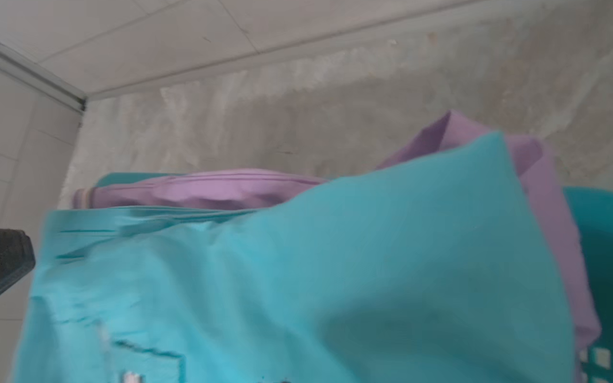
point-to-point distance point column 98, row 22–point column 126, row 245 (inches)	13.5
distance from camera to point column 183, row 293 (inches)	5.3
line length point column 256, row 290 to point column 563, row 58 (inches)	10.1
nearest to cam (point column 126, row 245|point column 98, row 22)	point column 126, row 245
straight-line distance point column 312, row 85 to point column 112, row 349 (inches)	10.8
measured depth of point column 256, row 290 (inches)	4.9
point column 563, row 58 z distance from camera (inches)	9.6
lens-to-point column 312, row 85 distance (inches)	13.2
